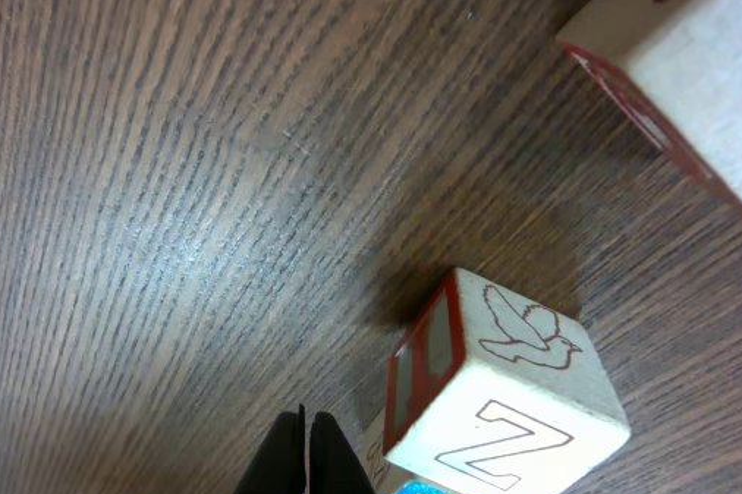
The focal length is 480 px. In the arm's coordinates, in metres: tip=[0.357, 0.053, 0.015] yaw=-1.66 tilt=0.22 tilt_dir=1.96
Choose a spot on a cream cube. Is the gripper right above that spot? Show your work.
Cream cube: at (505, 424)
Spot straight below the gripper: (327, 348)
Gap right in the image ≈ 0.034 m
Gap up in the image ≈ 0.014 m, after correcting for the viewing angle (in raw pixels, the point is below the landing spot)
Image right, in the arm's axes = (cos(yaw), sin(yaw)) = (cos(-1.66), sin(-1.66)) = (-0.089, -0.996)
Image up, in the arm's axes = (-sin(yaw), cos(yaw)) = (0.996, -0.089)
Move = gap right × image right + gap up × image up = 0.034 × (-0.089, -0.996) + 0.014 × (0.996, -0.089) = (0.011, -0.035) m
Target = tip + move = (0.357, 0.053) + (0.011, -0.035) = (0.368, 0.018) m
Distance to move = √(0.011² + (-0.035)²) = 0.037 m
Lined up (within 0.02 m)? 0.037 ≥ 0.02, so no
